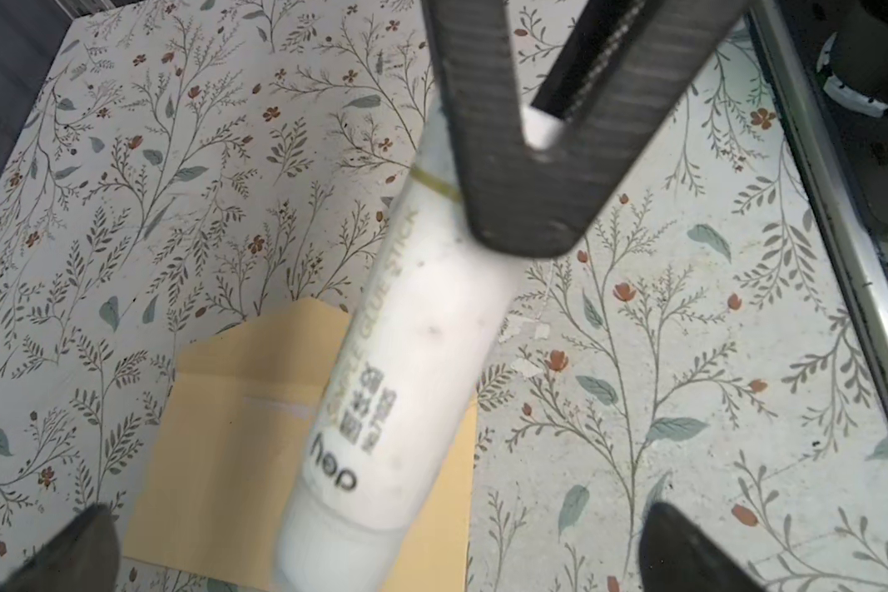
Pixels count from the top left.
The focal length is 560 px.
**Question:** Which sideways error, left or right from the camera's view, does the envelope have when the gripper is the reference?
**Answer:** left

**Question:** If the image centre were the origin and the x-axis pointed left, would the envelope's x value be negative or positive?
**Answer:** positive

